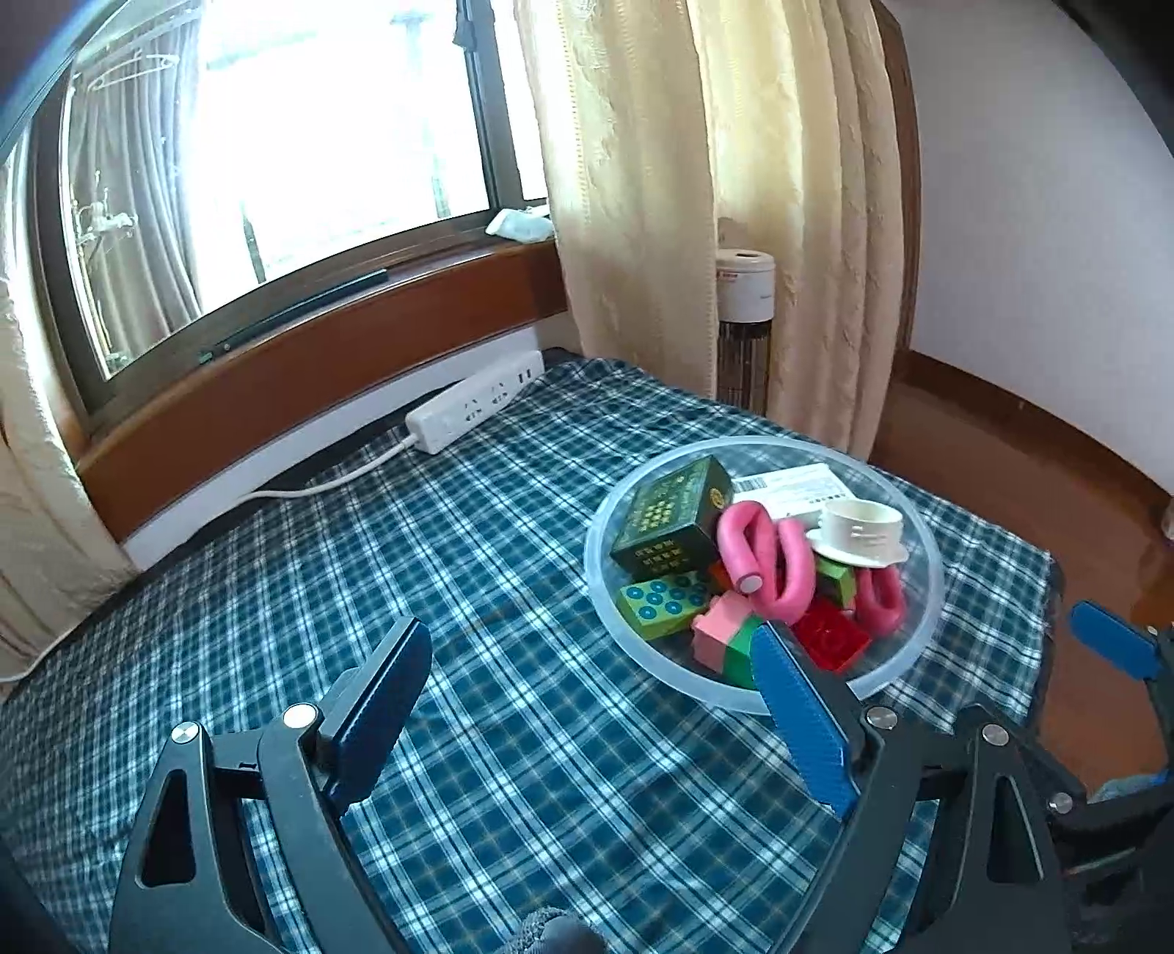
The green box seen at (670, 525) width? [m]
0.080 meters.
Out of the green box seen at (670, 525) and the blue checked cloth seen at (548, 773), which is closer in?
The blue checked cloth.
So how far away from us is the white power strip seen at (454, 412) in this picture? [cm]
45.2 centimeters.
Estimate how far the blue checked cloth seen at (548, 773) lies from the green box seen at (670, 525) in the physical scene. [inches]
5.9 inches.
